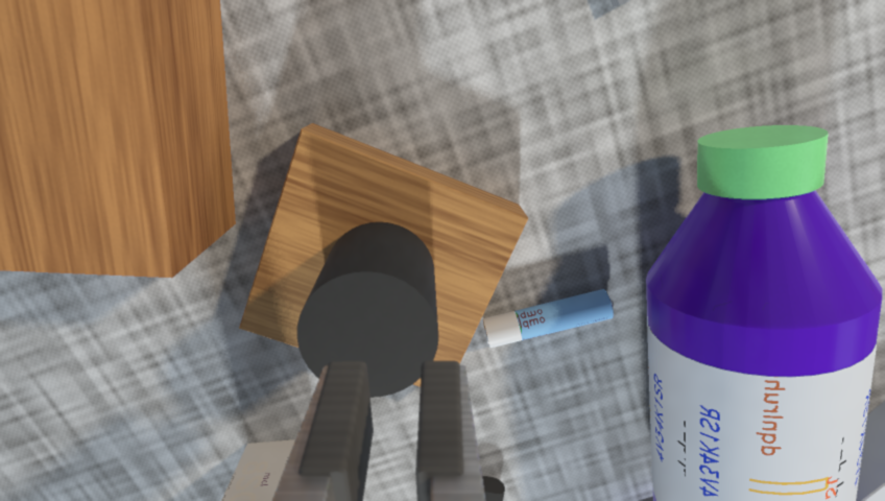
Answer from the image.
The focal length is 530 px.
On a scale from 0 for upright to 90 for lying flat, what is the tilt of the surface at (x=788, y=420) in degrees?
77 deg.
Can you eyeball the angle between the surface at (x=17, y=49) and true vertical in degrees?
90 deg.
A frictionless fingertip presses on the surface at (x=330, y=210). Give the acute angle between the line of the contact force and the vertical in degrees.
0 deg.
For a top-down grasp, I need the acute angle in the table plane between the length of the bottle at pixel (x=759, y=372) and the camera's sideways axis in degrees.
81 deg.
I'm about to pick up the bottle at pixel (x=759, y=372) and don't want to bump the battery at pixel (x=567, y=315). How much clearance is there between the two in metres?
0.01 m.
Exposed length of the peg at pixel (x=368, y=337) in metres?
0.04 m.
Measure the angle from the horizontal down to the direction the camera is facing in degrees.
70 deg.
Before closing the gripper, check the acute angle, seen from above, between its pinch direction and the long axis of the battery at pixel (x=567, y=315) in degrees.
14 deg.
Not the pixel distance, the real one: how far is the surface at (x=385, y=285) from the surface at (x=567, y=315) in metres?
0.08 m.
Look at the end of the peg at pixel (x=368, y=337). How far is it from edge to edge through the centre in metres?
0.03 m.
